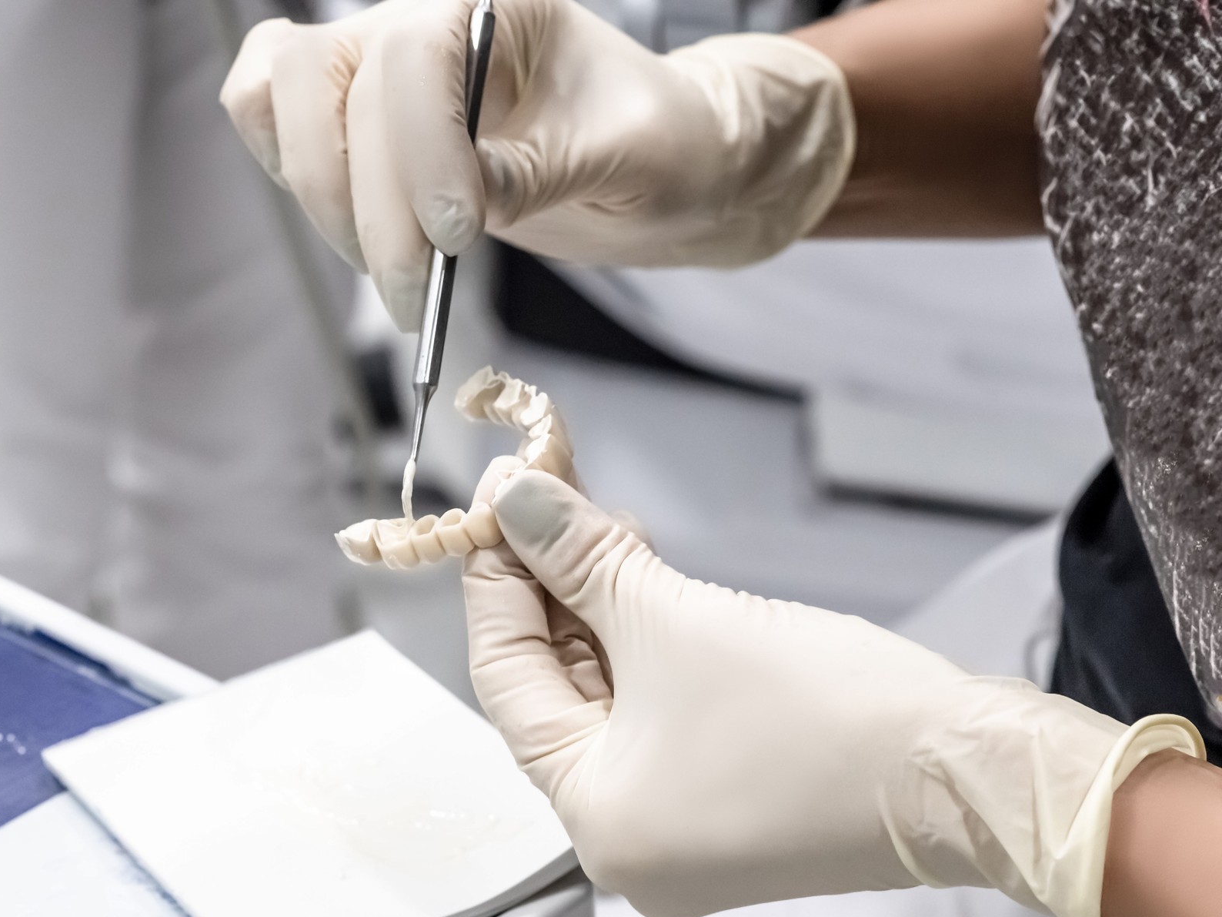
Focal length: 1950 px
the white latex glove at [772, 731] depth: 0.537 m
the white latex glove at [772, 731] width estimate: 0.088 m
